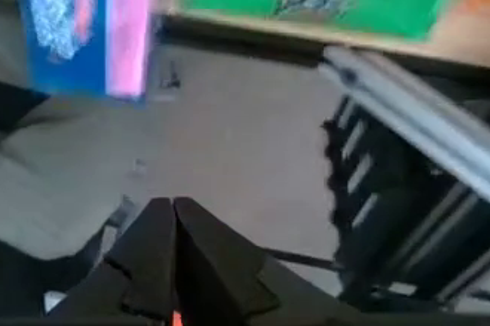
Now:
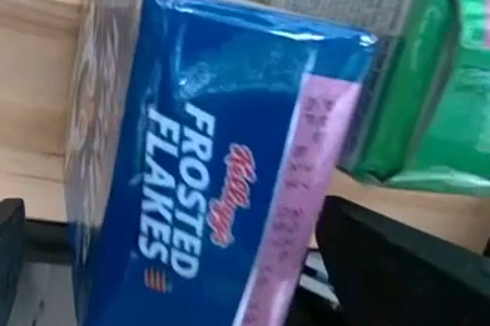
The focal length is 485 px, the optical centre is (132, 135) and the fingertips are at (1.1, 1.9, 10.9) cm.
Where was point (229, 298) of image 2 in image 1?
[97, 69]
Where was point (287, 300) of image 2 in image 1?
[137, 73]
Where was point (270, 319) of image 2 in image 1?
[133, 81]
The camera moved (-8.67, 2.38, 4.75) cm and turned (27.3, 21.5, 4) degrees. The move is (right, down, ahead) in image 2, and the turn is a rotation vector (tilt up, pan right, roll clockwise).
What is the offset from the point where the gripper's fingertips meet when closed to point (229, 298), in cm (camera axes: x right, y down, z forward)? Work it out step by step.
Match in image 1: (97, 69)
Lens distortion: small
Corrected for the turn = (97, 69) rotated by (-27.3, -21.5, -4) degrees = (-109, 327)
Shift in x = -109 - 229 = -338 px
Pixels from centre = -109 - 132 = -241 px
Depth = (focal length * move right - pixels from centre * move ahead) / shift = (485 * (-8.67) - (-241) * 4.75) / (-338) = (-4204.95 - (-1144.75)) / (-338) = -3060.2 / (-338) = 9.1 cm
Right of the camera = (x - centre x) * depth / focal length = (229 - 132) * 9.1 / 485 = 1.8 cm
Down from the camera = (y - centre y) * depth / focal length = (298 - 135) * 9.1 / 485 = 3.1 cm
From the fingertips = (right, down, depth) - fingertips = (1.8, 3.1, 9.1) - (1.1, 1.9, 10.9) = (0.7, 1.2, -1.8) cm
Between the fingers? yes
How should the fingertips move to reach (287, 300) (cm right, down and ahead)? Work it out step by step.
Match in image 1: (137, 73)
Lens distortion: small
Corrected for the turn = (137, 73) rotated by (-27.3, -21.5, -4) degrees = (-59, 326)
Shift in x = -59 - 287 = -346 px
Pixels from centre = -59 - 132 = -191 px
Depth = (focal length * move right - pixels from centre * move ahead) / shift = (485 * (-8.67) - (-191) * 4.75) / (-346) = (-4204.95 - (-907.25)) / (-346) = -3297.7 / (-346) = 9.5 cm
Right of the camera = (x - centre x) * depth / focal length = (287 - 132) * 9.5 / 485 = 3.0 cm
Down from the camera = (y - centre y) * depth / focal length = (300 - 135) * 9.5 / 485 = 3.2 cm
From the fingertips = (right, down, depth) - fingertips = (3.0, 3.2, 9.5) - (1.1, 1.9, 10.9) = (1.9, 1.3, -1.4) cm
Between the fingers? maybe
